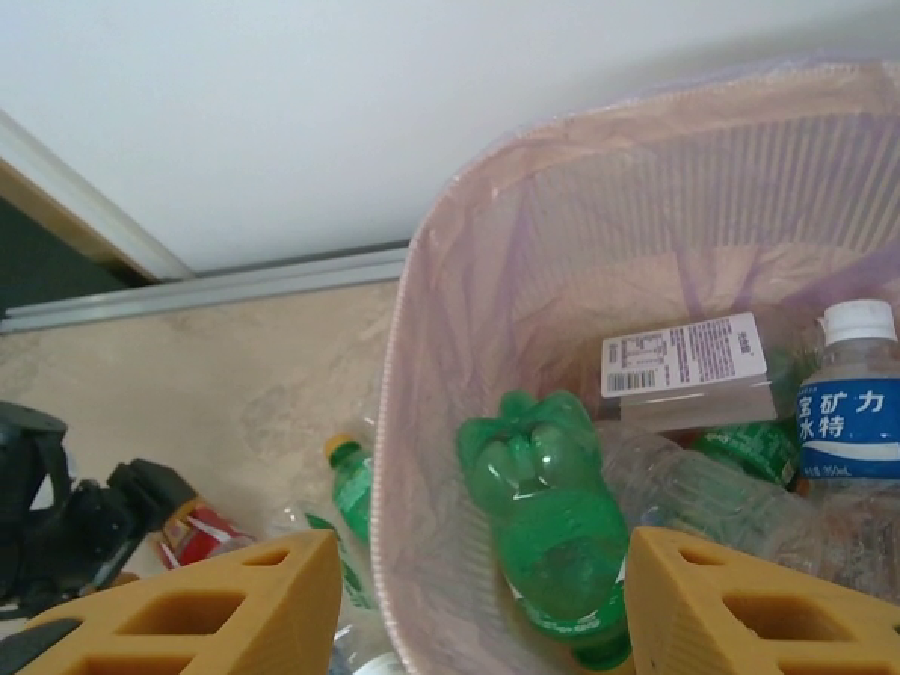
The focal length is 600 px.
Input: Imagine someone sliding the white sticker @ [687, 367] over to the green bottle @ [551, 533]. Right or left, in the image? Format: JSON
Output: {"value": "left"}
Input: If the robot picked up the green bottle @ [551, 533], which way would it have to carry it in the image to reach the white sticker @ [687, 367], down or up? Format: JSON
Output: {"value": "up"}
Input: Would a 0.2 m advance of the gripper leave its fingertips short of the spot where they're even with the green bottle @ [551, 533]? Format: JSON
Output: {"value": false}
